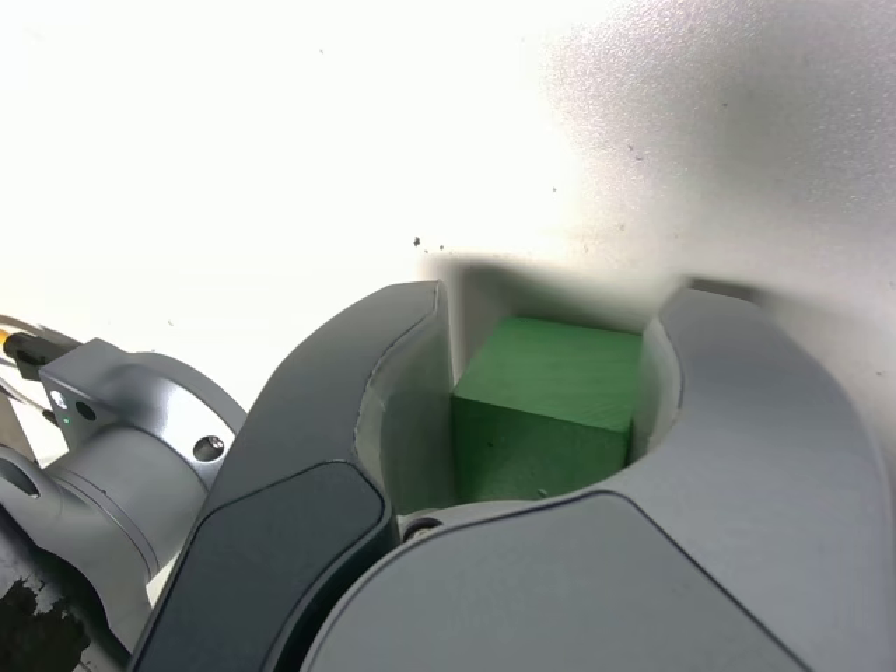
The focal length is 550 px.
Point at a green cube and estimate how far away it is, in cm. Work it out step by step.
Position in the image: (542, 399)
Edge pixels: (453, 406), (630, 423)
Apparent size = √((630 - 453)² + (423 - 406)²) = 178 px
True size ≈ 3.8 cm
Distance from the camera = focal length · true size / apparent size = 550 · 3.8 / 178 = 11.7 cm
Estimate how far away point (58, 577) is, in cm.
18.6
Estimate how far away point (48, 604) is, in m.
0.184
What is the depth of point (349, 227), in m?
0.165
